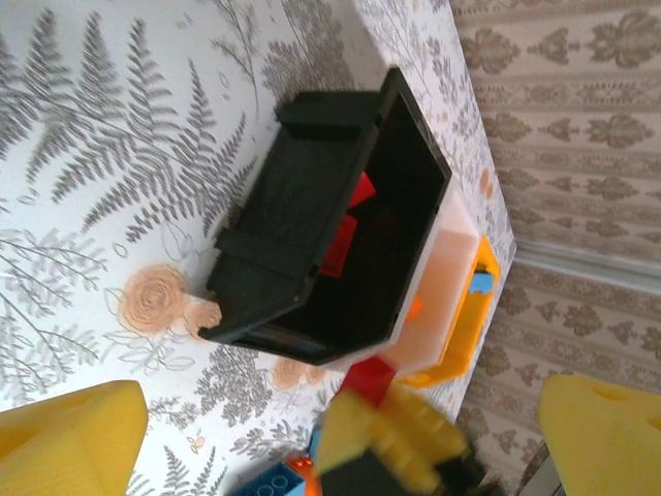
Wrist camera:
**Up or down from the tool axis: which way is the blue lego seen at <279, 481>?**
down

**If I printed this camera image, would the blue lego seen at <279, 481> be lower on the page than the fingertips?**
yes

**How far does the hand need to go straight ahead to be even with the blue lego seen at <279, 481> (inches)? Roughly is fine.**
6 inches

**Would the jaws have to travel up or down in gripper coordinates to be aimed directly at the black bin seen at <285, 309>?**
down

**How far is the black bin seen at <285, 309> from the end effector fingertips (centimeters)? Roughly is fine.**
11 centimeters

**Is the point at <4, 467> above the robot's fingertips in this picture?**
no

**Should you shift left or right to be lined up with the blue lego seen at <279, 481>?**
left

